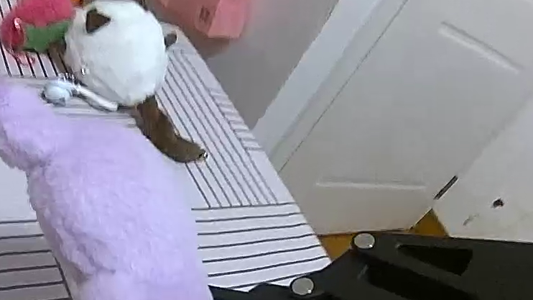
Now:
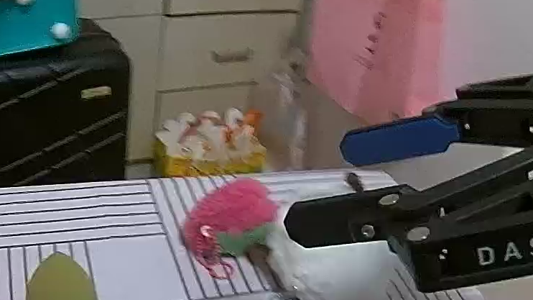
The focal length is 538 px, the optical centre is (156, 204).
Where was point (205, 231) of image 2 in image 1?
[16, 22]
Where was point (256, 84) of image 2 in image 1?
out of view
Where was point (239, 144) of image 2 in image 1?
hidden
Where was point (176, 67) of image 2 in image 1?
out of view
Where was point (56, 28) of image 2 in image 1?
out of view
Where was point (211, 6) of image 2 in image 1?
out of view
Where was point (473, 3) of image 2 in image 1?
out of view
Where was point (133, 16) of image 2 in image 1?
out of view
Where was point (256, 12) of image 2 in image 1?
out of view
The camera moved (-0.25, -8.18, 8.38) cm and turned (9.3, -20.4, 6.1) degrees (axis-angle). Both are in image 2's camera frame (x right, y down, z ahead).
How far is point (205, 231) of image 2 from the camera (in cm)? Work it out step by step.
In image 1: (16, 22)
Lens distortion: too large to triangulate
Depth ≈ 32.3 cm
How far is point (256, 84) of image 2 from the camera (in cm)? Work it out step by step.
In image 1: out of view, so can't triangulate
Depth ≈ 124.7 cm
